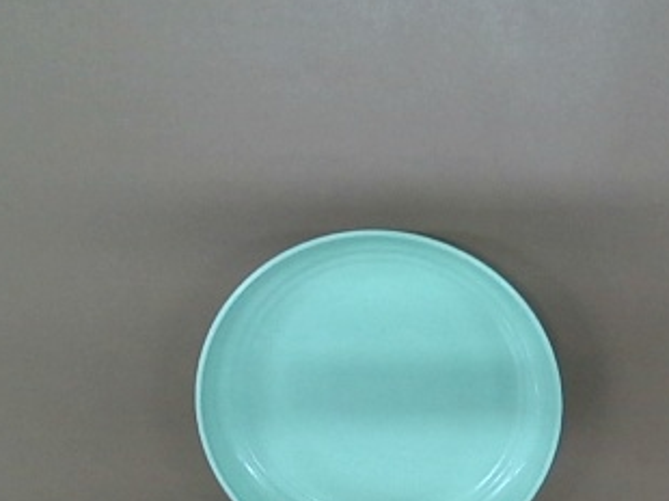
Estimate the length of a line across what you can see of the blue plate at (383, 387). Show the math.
Real span ≈ 19.8 cm
Edge pixels: (197, 401), (560, 401)
Apparent span = 560 − 197 = 363 px
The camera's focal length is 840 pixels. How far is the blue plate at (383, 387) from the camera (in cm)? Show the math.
Distance from the camera = focal length × real span / apparent span = 840 × 19.8 / 363 = 45.8 cm
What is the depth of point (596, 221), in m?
0.451
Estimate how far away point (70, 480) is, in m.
0.496
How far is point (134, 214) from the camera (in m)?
0.455
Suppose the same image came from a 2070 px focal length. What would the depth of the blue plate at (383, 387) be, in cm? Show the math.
Distance from the camera = focal length × real span / apparent span = 2070 × 19.8 / 363 = 112.9 cm
